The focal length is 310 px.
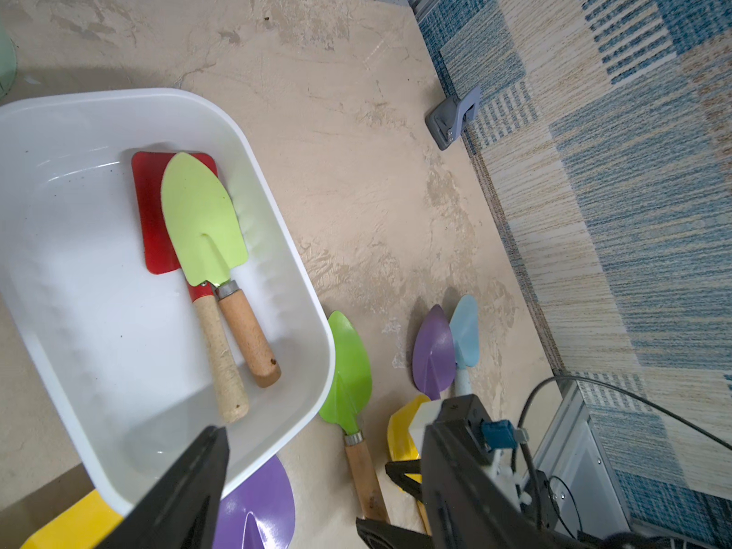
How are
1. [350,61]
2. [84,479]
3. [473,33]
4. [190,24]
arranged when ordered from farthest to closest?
1. [473,33]
2. [350,61]
3. [190,24]
4. [84,479]

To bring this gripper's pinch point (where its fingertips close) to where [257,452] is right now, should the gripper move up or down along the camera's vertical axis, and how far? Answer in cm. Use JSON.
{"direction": "down", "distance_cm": 7.0}

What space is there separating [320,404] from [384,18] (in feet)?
1.767

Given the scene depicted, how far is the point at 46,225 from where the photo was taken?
184 millimetres

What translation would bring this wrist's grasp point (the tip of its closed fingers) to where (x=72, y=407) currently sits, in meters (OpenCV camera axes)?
(-0.136, 0.015, 0.043)

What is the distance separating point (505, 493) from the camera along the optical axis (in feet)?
0.247

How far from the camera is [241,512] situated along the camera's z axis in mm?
225

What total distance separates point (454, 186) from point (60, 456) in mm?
538

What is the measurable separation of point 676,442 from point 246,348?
2.342 ft

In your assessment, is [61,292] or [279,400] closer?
[61,292]

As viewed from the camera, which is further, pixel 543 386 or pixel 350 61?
pixel 543 386

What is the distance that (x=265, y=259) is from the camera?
0.267 meters

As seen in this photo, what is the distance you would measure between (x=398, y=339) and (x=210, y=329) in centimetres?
22.2

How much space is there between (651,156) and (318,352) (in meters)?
0.525

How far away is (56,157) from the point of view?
0.187m

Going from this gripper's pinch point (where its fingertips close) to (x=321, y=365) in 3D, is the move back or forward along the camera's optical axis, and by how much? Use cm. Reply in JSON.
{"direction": "forward", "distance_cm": 15.9}

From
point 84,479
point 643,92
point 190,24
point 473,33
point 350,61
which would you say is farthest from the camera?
point 473,33

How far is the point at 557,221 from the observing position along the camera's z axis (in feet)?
1.883

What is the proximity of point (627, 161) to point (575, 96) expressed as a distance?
116 millimetres

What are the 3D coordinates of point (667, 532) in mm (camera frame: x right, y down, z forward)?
(531, 431, 639)

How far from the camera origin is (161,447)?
20.7 centimetres

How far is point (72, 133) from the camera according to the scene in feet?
0.586

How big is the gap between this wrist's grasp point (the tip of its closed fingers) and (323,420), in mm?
221

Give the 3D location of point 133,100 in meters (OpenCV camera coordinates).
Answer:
(-0.156, -0.110, 0.185)

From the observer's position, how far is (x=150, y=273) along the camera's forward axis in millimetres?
220

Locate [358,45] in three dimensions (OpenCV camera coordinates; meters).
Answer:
(-0.012, -0.308, 0.435)

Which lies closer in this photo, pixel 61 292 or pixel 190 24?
pixel 61 292
